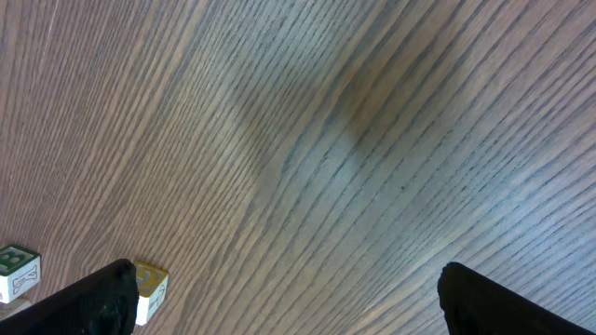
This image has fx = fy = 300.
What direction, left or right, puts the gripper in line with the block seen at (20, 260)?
I'd say left.

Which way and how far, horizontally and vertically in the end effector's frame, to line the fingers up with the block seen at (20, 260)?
Move 23.9 cm left and 11.0 cm down.

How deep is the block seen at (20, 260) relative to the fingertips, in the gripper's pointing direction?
Still 12.8 cm.

